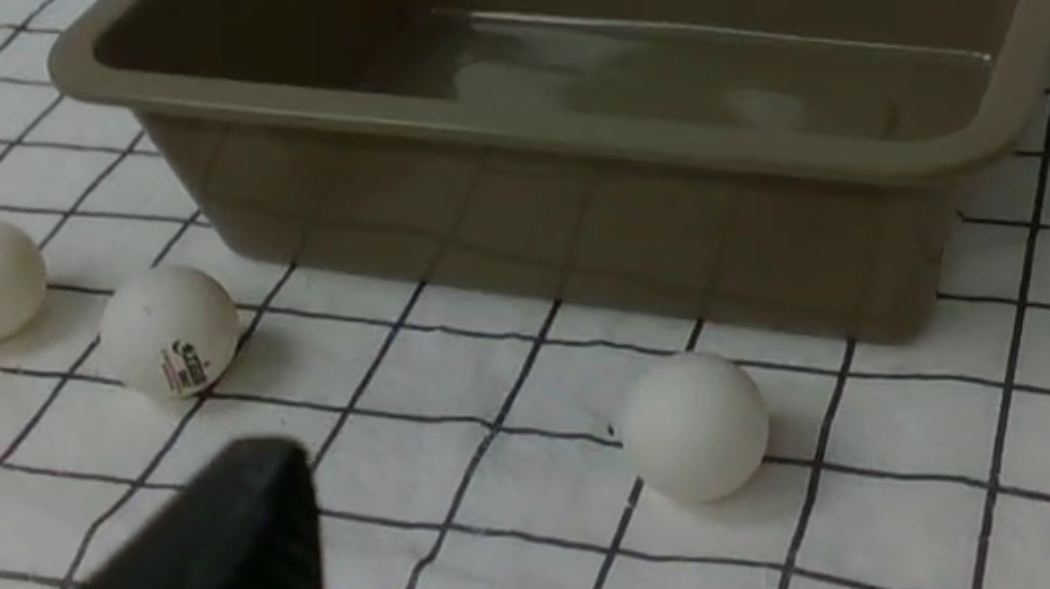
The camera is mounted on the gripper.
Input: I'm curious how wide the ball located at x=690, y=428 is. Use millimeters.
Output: Best guess: 38 millimeters.
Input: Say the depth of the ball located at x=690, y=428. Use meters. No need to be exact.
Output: Roughly 0.47 meters from the viewpoint.
